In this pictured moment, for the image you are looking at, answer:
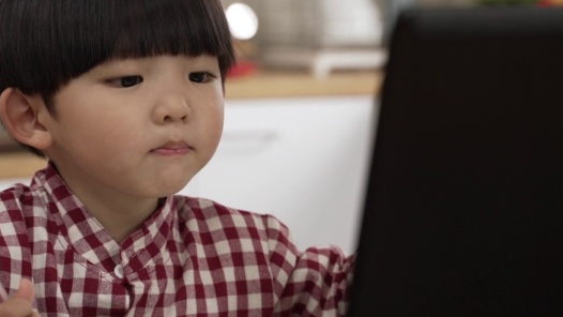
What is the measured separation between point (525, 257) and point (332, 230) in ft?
8.68

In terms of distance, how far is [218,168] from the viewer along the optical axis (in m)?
3.04

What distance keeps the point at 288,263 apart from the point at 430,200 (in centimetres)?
74

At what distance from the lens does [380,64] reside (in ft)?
11.4

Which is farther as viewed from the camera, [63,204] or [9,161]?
[9,161]

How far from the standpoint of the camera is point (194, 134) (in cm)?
114

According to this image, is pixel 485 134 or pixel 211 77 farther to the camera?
pixel 211 77

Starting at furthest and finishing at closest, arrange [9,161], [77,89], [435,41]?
[9,161]
[77,89]
[435,41]

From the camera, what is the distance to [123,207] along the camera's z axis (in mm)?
1208

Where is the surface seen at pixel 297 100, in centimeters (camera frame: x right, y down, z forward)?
(3, -13, 314)

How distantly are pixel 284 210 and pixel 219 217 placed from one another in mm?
1847

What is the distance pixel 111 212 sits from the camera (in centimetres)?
121

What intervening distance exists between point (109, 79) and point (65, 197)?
116 millimetres

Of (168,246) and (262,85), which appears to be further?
(262,85)

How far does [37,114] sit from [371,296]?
2.24 feet

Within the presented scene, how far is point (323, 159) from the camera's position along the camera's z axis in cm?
320

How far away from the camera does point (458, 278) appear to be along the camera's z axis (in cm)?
58

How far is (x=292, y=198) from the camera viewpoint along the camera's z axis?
316cm

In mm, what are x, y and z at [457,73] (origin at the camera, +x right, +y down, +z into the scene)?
(67, -33, 542)

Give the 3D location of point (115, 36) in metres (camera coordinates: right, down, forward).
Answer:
(-0.13, -0.10, 1.13)

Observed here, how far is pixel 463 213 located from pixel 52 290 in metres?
0.64

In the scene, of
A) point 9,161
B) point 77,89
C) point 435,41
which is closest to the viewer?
point 435,41

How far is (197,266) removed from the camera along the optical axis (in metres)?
1.25
